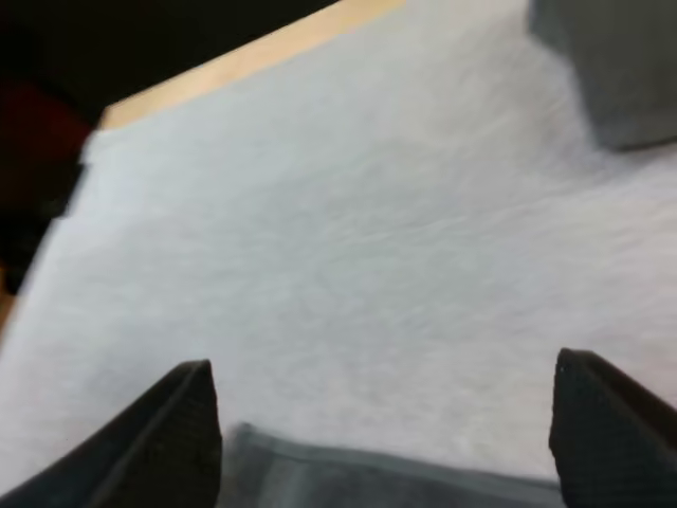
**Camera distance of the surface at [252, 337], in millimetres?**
423 millimetres

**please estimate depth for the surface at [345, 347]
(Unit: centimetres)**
36.9 centimetres

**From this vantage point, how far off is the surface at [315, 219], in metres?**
0.435 metres

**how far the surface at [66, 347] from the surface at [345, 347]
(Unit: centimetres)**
31.4 centimetres

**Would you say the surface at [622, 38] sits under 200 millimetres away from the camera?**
no

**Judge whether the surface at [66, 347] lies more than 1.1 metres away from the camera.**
no

